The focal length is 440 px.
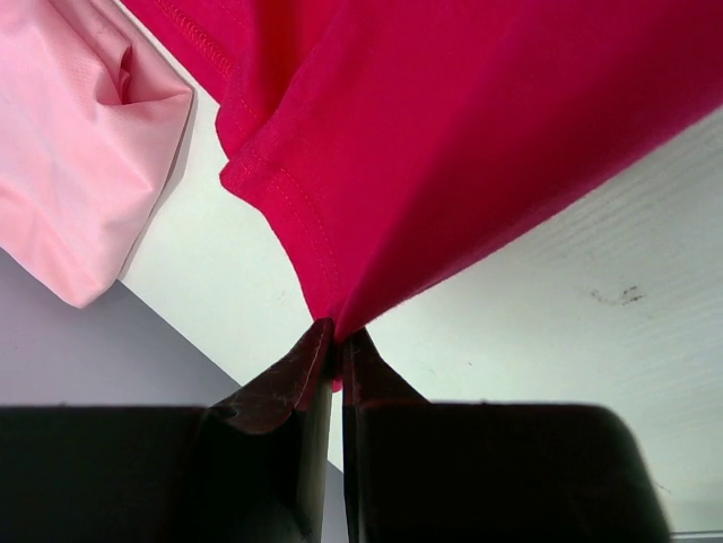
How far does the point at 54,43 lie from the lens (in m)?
0.196

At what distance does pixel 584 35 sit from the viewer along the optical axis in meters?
0.122

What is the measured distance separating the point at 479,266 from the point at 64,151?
226 millimetres

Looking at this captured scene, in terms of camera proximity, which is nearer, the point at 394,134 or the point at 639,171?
the point at 639,171

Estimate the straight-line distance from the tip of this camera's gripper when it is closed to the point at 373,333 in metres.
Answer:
0.099

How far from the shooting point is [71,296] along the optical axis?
354mm

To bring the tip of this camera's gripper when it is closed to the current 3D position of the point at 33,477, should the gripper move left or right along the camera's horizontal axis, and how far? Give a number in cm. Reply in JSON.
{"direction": "left", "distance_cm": 1.7}

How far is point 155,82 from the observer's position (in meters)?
0.212

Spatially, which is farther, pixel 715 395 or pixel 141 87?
pixel 141 87

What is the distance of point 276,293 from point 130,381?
0.204m

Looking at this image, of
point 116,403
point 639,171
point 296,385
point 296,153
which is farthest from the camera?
point 116,403

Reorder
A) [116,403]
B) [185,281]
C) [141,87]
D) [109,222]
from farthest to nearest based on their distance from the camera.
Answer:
[116,403], [185,281], [109,222], [141,87]

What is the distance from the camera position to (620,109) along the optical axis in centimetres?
13.0

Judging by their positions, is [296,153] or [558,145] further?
[296,153]

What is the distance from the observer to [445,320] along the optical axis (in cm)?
21.5

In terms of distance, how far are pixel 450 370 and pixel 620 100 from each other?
0.489 ft

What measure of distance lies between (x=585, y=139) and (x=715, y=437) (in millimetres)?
141

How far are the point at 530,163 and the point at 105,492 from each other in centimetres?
14.9

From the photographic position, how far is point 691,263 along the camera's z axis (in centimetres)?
14.7

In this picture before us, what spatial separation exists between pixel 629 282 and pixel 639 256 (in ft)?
0.038

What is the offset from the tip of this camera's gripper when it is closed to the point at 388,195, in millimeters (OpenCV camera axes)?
(18, -50, 26)

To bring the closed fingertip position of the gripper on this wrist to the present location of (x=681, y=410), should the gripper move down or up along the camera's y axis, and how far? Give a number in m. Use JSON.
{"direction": "down", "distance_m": 0.038}

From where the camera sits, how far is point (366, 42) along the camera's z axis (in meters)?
0.149

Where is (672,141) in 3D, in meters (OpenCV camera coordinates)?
(0.094, -0.041, 0.130)

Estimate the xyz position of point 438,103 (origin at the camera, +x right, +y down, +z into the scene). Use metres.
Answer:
(0.028, -0.060, 0.150)

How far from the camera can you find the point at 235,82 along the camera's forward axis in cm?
18.3

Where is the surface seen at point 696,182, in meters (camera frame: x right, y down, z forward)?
(0.104, -0.029, 0.133)
